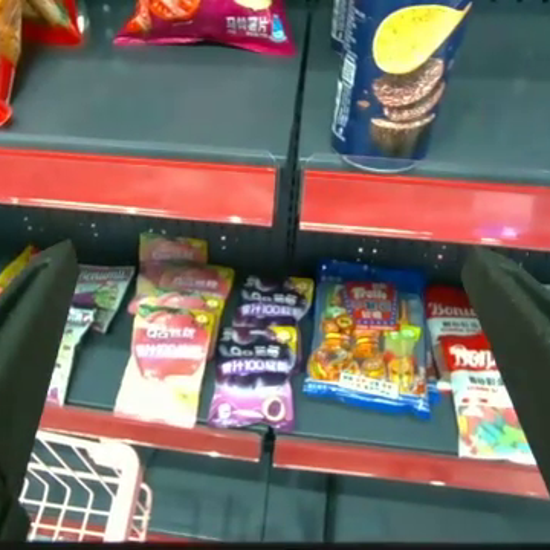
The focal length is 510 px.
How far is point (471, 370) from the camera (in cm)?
65.5
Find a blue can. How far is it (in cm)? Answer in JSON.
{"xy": [405, 32], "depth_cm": 26.9}
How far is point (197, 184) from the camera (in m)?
0.347
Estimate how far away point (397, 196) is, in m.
0.330
